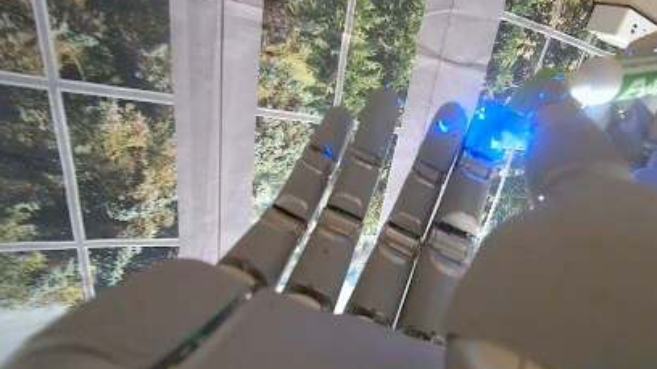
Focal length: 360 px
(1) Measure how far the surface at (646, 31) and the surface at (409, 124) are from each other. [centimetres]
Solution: 49.6 centimetres
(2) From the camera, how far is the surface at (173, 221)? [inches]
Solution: 22.8 inches
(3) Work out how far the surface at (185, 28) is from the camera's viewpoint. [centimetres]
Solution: 48.8 centimetres
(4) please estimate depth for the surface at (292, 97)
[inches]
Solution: 21.9 inches
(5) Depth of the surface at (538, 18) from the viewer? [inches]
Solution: 24.8 inches
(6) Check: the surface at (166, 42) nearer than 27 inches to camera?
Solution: yes
